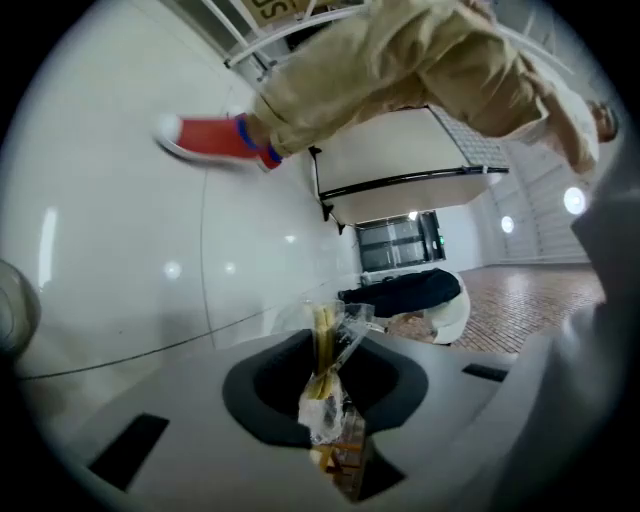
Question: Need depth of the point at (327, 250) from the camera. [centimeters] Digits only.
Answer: 126.7

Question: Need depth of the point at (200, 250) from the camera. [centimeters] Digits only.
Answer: 26.6

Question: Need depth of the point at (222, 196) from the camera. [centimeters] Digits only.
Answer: 33.6

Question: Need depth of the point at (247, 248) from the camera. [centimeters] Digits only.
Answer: 40.4

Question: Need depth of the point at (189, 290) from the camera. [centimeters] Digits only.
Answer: 22.9

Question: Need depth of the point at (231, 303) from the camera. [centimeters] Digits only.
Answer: 31.9

